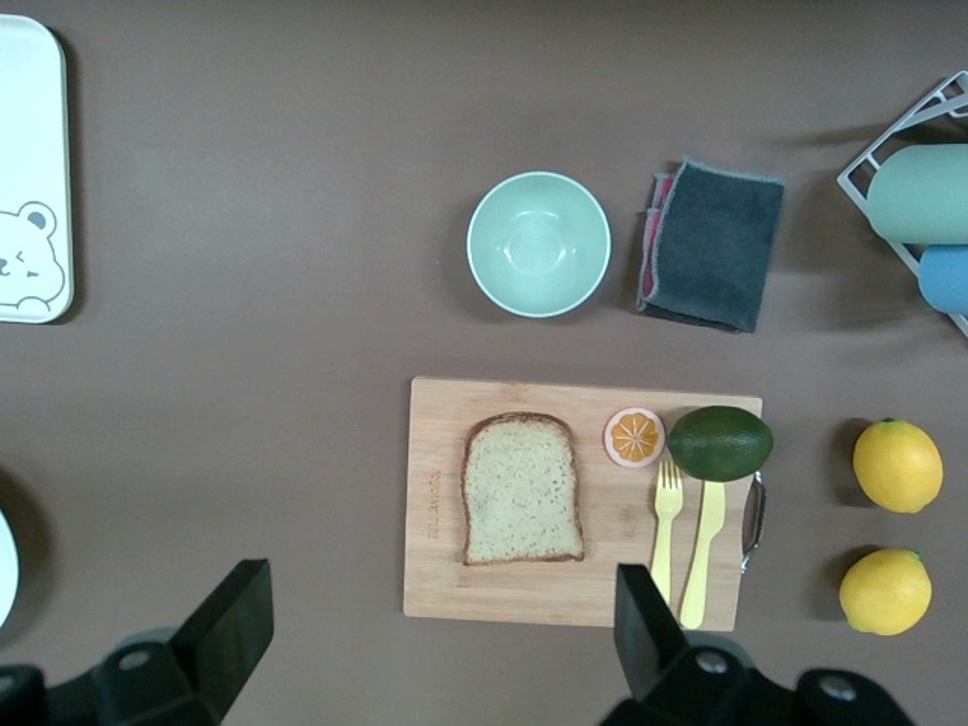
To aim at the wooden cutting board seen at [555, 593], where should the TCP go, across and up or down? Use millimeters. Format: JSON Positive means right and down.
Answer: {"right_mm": 81, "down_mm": 211}
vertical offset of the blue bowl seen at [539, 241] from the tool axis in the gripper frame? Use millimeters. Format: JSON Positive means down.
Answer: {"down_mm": -129}
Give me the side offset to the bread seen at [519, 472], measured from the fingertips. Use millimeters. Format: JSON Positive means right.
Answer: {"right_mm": 45}
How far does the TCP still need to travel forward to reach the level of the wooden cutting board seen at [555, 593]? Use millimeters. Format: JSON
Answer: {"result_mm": 388}
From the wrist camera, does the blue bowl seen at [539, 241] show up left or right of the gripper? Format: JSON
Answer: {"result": "right"}
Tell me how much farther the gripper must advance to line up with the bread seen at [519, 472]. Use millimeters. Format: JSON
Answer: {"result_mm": 384}
